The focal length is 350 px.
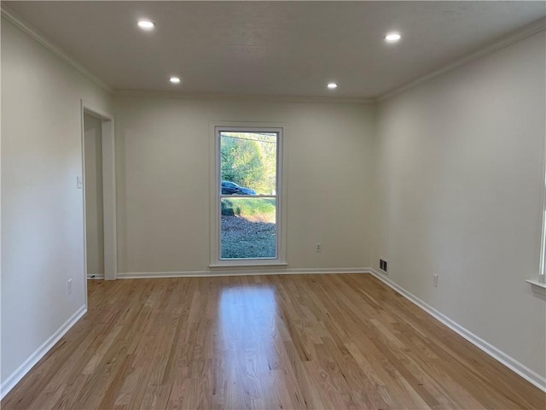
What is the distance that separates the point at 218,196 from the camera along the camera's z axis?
4777mm

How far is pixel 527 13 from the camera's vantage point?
220 cm

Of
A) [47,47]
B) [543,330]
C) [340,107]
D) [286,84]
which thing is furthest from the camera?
[340,107]

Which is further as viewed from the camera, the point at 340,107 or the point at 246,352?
the point at 340,107

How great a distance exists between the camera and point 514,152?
8.32ft

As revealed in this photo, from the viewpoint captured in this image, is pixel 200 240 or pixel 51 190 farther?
pixel 200 240

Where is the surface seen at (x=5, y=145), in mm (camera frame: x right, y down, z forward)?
(-1707, -378, 2209)

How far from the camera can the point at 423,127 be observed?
12.1ft

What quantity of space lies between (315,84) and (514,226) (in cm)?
252

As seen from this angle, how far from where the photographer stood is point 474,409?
2076mm

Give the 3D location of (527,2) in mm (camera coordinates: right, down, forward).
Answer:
(1522, -1206, 2068)

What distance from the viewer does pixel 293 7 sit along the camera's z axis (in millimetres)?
2146

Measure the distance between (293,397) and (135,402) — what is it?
0.97m

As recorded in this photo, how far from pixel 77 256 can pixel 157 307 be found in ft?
3.08

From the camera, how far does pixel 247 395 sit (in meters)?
2.19

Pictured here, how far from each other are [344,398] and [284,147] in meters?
3.33

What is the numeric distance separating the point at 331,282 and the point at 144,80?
3375 mm

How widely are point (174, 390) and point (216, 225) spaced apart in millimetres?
2706

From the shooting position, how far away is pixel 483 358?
2.68 meters

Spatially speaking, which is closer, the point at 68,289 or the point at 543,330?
the point at 543,330

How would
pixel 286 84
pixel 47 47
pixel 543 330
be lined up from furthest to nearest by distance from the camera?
pixel 286 84
pixel 47 47
pixel 543 330

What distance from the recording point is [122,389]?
2.25 meters

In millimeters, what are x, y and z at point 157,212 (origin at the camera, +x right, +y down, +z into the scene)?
(-1551, 97, 4645)
